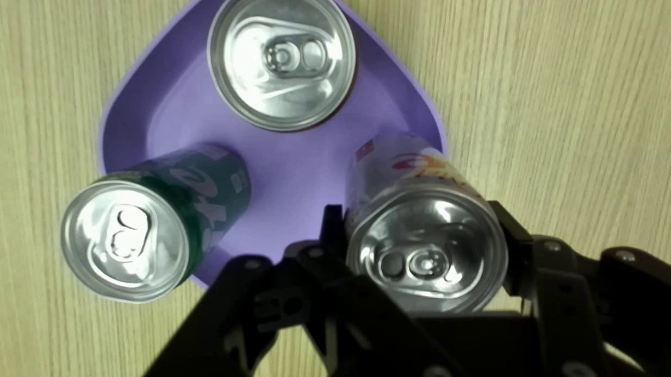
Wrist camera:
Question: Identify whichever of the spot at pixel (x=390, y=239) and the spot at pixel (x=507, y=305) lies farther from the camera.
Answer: the spot at pixel (x=507, y=305)

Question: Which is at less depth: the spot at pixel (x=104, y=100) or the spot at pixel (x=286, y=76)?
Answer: the spot at pixel (x=286, y=76)

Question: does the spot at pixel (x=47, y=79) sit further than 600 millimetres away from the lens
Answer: no

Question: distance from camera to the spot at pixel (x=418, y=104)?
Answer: around 234 millimetres

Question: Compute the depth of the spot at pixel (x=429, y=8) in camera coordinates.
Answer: around 243 millimetres

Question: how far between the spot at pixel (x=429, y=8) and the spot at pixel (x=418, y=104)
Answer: around 62 millimetres

